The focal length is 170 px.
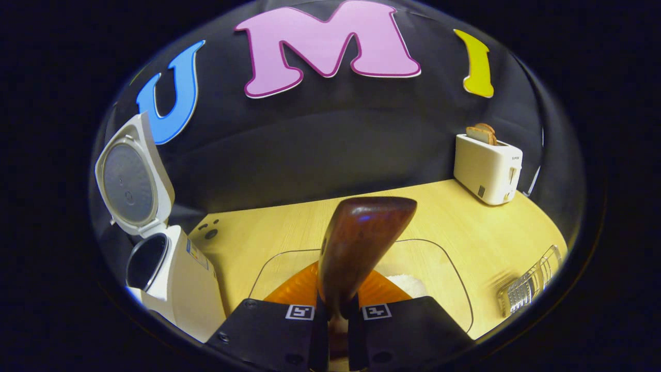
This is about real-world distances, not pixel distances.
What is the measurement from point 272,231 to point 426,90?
532 mm

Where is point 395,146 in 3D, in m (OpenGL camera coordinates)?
(0.151, 0.119, -0.363)

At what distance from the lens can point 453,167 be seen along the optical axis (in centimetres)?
42.2

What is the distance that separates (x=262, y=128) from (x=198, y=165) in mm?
234

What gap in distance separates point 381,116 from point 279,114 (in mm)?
214

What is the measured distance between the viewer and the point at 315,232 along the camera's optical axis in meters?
0.364

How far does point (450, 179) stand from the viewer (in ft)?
1.463

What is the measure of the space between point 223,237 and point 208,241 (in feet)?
0.218

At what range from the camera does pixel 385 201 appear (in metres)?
0.062

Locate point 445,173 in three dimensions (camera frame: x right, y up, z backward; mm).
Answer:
(355, 63, -430)

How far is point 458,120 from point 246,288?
26.25 inches

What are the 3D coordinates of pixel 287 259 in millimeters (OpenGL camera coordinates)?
(-90, -158, -305)

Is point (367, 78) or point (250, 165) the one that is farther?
point (250, 165)

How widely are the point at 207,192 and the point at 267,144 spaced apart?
289 mm

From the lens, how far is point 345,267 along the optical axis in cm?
6.3

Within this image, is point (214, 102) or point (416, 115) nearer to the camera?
point (214, 102)

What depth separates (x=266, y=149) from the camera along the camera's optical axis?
34.4 centimetres

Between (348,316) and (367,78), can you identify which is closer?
(348,316)

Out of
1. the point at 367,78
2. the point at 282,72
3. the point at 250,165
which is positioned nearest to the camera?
the point at 282,72

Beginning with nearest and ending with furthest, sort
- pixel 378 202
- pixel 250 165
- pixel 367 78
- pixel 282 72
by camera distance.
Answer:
pixel 378 202, pixel 282 72, pixel 367 78, pixel 250 165

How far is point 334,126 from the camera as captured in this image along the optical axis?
0.322 m

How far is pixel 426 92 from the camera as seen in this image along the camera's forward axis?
0.264 m

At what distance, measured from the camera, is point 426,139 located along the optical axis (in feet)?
1.151
